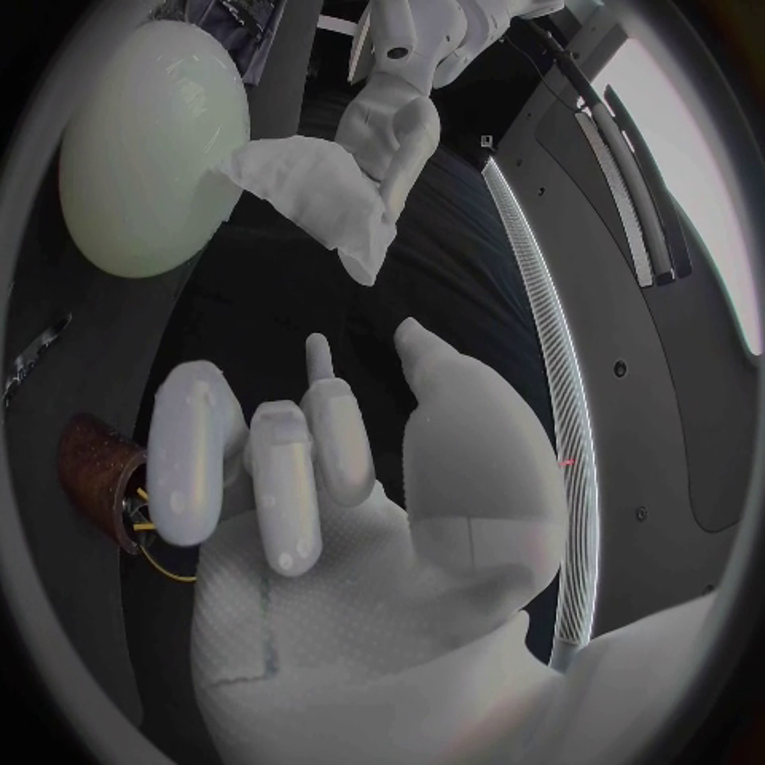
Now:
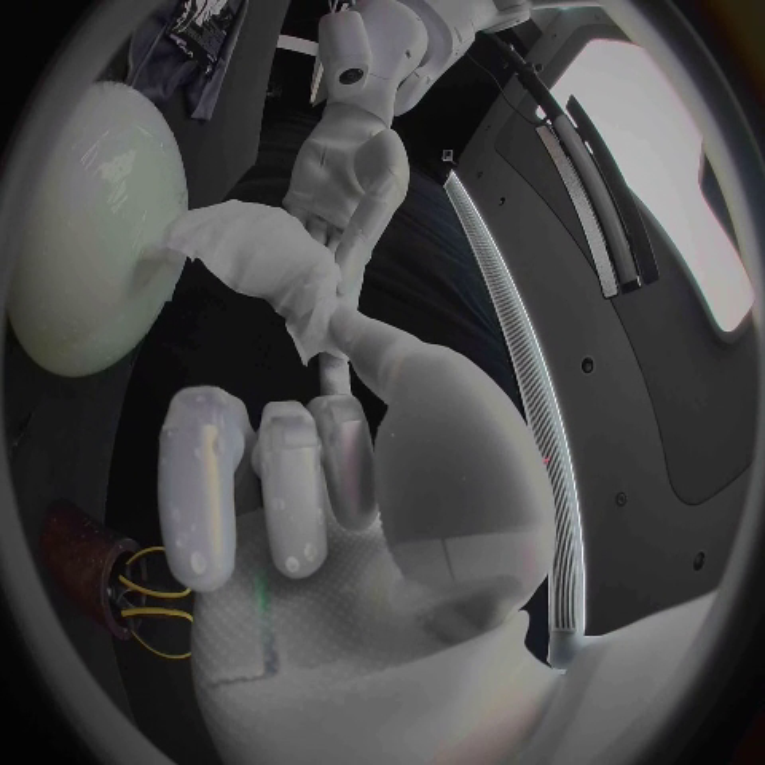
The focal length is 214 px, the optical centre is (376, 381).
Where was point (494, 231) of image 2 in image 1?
[532, 222]
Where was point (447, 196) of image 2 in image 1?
[485, 183]
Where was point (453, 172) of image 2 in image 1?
[492, 159]
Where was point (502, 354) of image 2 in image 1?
[534, 347]
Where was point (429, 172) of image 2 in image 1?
[469, 159]
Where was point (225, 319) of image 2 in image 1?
[262, 280]
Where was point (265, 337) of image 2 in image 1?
[301, 299]
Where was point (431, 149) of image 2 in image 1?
[471, 135]
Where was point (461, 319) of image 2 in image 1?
[494, 306]
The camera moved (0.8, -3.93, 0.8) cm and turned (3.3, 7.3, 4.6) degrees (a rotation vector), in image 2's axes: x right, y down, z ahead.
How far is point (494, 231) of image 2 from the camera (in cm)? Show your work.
Match in image 1: (532, 222)
Lens distortion: too large to triangulate
Estimated depth ≈ 162.4 cm
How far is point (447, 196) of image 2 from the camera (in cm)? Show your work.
Match in image 1: (485, 183)
Lens distortion: too large to triangulate
Estimated depth ≈ 213.9 cm
